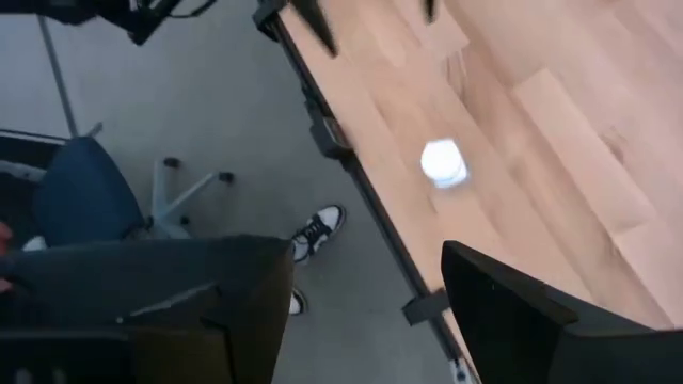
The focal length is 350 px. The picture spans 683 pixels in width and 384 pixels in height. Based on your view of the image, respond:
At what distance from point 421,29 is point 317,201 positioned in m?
1.050

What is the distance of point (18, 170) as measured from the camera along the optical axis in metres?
1.316

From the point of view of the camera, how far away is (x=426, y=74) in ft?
1.448

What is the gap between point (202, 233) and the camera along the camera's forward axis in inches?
67.58

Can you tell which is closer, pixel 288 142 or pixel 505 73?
pixel 505 73

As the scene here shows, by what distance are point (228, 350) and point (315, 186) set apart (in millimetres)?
1404

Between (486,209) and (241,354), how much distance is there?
390 mm

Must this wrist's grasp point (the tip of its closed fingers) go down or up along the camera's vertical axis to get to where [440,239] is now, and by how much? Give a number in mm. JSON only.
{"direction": "down", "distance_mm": 37}

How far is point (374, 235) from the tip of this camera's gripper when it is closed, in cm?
124.6

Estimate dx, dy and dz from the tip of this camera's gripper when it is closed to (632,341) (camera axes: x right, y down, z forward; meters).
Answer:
(0.029, 0.001, -0.063)

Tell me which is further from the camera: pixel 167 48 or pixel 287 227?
pixel 167 48

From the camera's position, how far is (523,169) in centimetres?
38.9

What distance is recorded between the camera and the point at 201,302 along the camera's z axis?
0.065 metres

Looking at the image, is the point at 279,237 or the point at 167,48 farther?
the point at 167,48

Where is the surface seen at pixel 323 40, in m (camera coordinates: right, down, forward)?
(-0.009, -0.104, 0.233)

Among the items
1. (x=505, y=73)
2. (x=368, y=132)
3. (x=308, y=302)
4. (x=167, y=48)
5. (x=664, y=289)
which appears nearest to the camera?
(x=664, y=289)

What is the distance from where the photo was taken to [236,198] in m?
1.636

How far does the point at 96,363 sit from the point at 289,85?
62.65 inches

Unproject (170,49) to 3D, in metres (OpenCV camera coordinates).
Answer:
(-0.916, -0.792, 1.884)

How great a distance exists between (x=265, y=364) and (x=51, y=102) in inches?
122.09

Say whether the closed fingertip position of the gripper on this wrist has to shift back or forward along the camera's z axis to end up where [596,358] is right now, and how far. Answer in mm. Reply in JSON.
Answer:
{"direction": "back", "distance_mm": 58}

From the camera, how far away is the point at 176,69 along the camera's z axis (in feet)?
6.086

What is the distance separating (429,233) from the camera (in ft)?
1.409

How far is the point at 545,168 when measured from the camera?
380 mm

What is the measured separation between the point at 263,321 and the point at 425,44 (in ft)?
1.471

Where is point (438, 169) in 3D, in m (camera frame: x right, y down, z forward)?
(0.100, -0.025, 0.345)

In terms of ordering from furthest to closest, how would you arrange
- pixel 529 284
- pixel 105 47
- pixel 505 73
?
1. pixel 105 47
2. pixel 505 73
3. pixel 529 284
